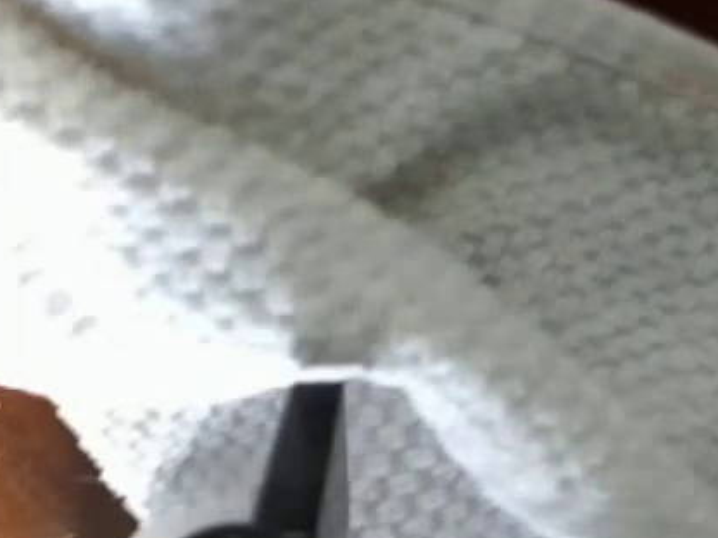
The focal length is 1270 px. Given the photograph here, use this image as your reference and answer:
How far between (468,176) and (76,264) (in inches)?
2.12

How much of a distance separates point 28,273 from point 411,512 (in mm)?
66

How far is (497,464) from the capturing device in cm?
17.2

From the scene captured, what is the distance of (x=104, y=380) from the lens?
180 mm

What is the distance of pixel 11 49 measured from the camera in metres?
0.164

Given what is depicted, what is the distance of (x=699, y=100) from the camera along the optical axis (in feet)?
0.565

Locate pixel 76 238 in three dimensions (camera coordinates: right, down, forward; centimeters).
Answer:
(-3.7, -0.4, 16.8)

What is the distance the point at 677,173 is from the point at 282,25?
59 mm

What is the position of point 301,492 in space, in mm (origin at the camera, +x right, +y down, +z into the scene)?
(-6, 23, 129)

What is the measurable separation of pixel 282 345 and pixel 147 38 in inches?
1.69

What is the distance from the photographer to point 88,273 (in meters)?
0.170

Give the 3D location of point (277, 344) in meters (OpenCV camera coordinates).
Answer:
(-0.010, 0.010, 0.165)

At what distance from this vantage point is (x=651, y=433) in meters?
0.179

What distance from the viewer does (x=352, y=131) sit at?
0.559ft

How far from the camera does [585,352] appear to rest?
7.06 inches

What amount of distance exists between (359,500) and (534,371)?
3.8 centimetres

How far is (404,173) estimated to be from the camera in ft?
0.566
